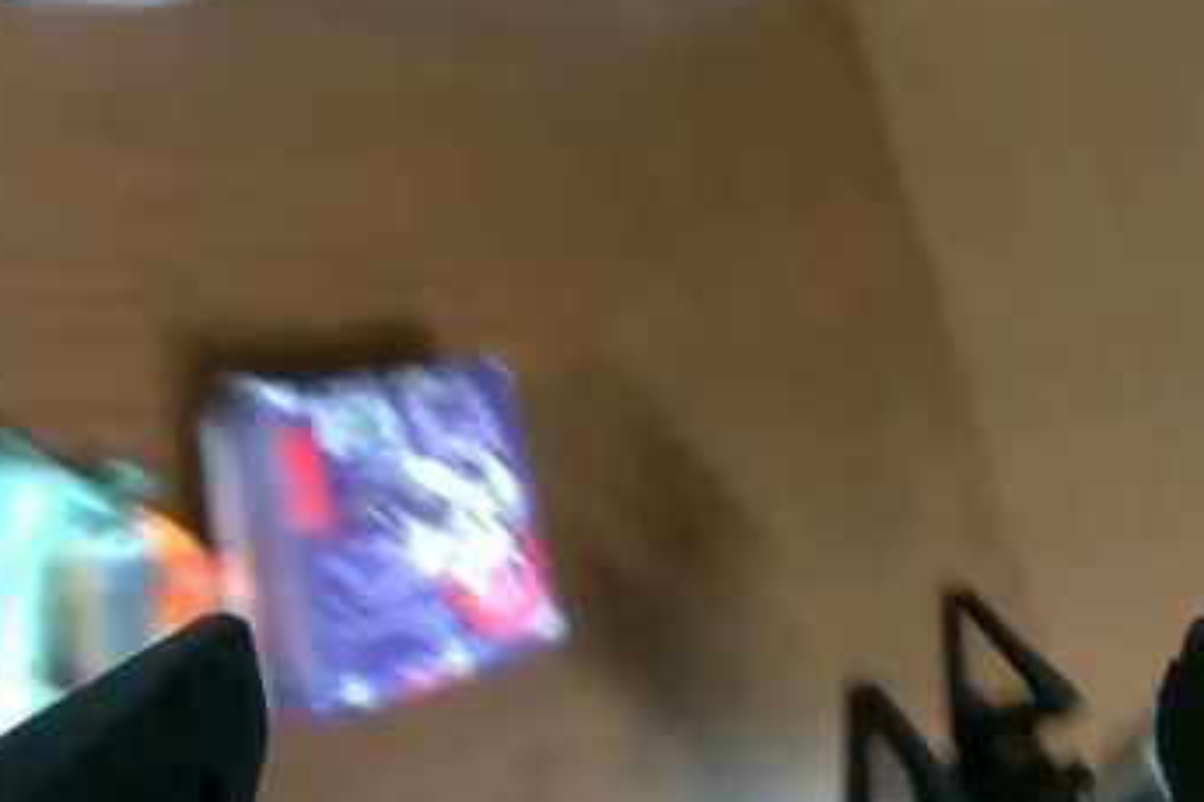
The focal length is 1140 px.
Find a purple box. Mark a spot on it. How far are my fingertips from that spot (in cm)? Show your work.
Where the fingertips would meet: at (702, 678), depth ≈ 9.5 cm
Purple box: at (372, 506), depth ≈ 42.9 cm
Forward = object depth − fingertip depth = 42.9 − 9.5 = 33.4 cm
Right of the fingertips ≈ -12.8 cm
Down from the fingertips ≈ 5.3 cm
Distance = √(forward² + right² + down²) = √(33.4² + (-12.8)² + 5.3²) = 36.2 cm
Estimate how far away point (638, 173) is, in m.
0.738
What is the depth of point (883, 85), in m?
1.104
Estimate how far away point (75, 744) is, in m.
0.070
